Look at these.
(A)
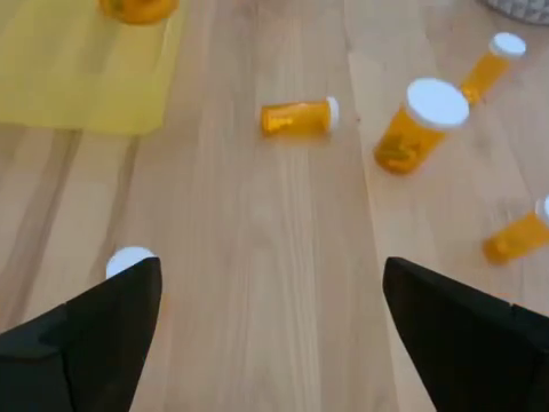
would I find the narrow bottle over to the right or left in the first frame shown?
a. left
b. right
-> b.
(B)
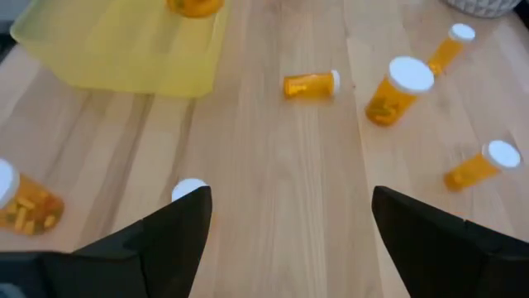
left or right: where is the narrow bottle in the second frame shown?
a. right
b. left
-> a.
